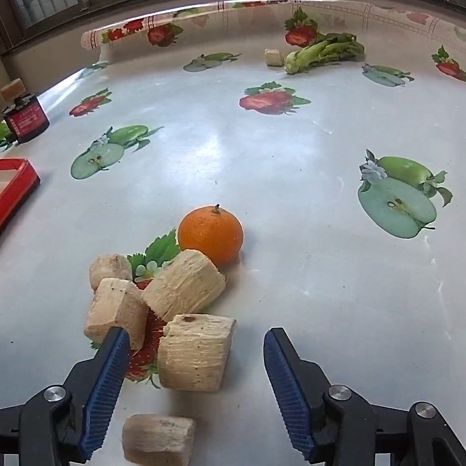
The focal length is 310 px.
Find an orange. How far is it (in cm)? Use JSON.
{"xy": [210, 235], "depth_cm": 15.6}
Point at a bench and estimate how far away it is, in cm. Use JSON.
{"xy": [237, 149], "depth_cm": 24.3}
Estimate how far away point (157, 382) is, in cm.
14.1
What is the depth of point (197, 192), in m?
0.219
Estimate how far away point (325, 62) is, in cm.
34.3
